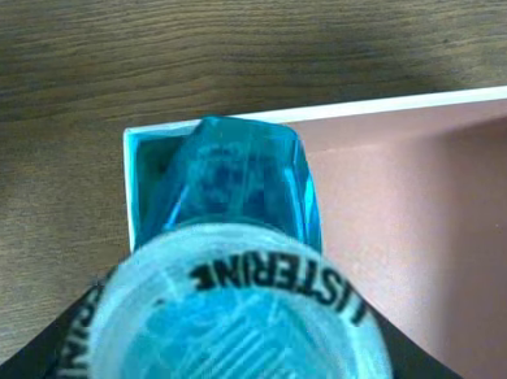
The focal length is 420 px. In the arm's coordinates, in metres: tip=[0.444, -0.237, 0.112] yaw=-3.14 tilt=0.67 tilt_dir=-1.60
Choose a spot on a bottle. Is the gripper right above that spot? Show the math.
Bottle: pixel (235, 191)
Spot straight below the gripper: (219, 295)
Gap right in the image: about 0.002 m
Gap up in the image: about 0.022 m
Image right, in the arm's axes = (cos(yaw), sin(yaw)) = (cos(-3.14), sin(-3.14)) = (-1.000, -0.002)
Image up, in the arm's axes = (-sin(yaw), cos(yaw)) = (0.002, -1.000)
Move = gap right * image right + gap up * image up = 0.002 * (-1.000, -0.002) + 0.022 * (0.002, -1.000) = (-0.002, -0.022) m
Target = tip + move = (0.444, -0.237) + (-0.002, -0.022) = (0.442, -0.259) m
Distance to move = sqrt((-0.002)^2 + (-0.022)^2) = 0.022 m
Lined up (within 0.02 m)? 0.022 >= 0.02, so no
